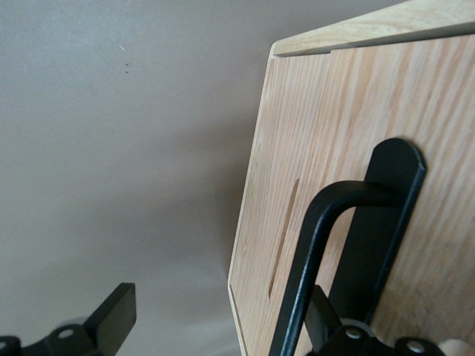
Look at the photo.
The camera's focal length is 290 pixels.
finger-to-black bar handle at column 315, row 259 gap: 6.5 centimeters.
